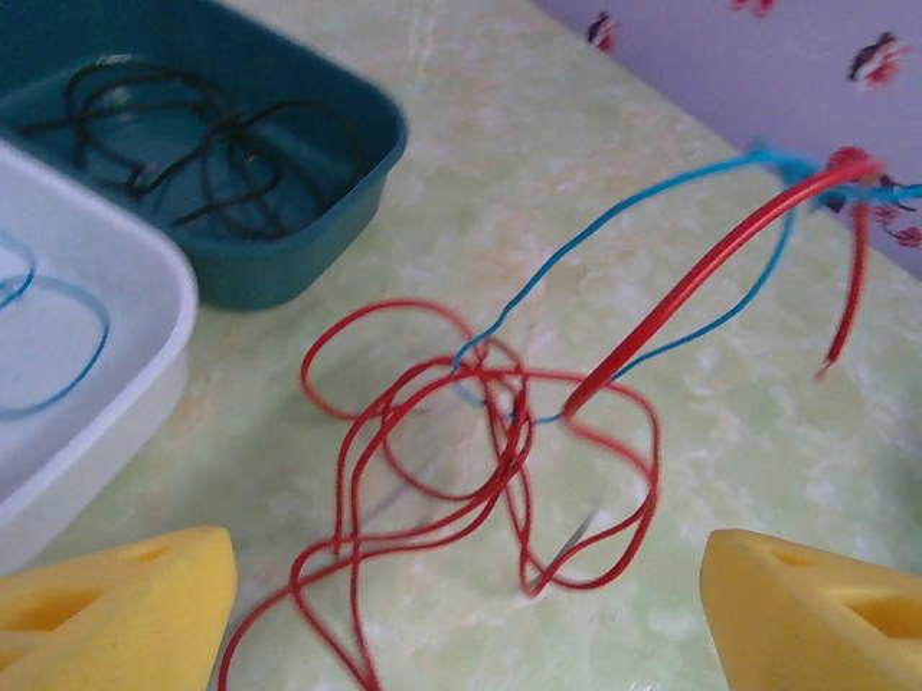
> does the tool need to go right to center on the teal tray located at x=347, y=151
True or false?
false
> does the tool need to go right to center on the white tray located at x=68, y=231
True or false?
false
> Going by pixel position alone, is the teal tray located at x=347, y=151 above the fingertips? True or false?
True.
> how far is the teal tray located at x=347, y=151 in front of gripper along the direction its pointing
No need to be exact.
Looks like 31 cm.
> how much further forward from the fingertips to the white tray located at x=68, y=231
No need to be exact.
It's 18 cm.
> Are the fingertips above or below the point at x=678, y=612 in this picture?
In the picture, the fingertips are above the point at x=678, y=612.
